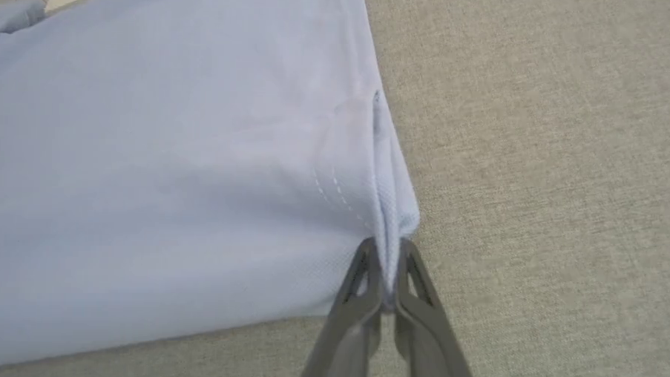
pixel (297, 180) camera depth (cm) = 14.3
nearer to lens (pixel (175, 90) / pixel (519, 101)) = pixel (519, 101)
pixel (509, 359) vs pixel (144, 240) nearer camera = pixel (509, 359)
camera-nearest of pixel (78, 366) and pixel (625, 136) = pixel (625, 136)
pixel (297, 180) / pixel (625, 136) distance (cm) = 14.6
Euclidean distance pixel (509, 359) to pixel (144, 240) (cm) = 16.5
